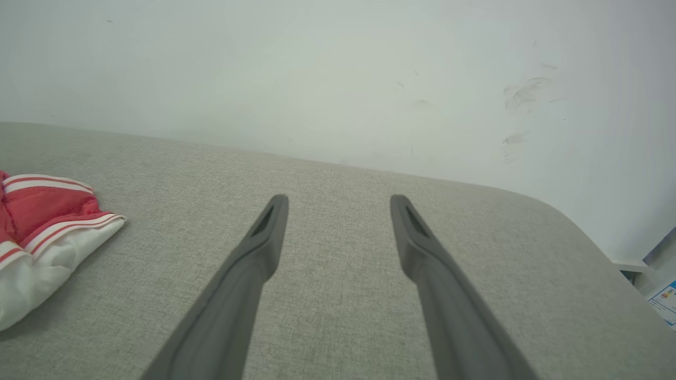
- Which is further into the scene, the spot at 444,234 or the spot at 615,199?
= spot at 615,199
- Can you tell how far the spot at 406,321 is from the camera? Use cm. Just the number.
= 19.3
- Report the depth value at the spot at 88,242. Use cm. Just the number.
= 20.8
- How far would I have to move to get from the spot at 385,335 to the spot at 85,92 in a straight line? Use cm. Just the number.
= 81.7
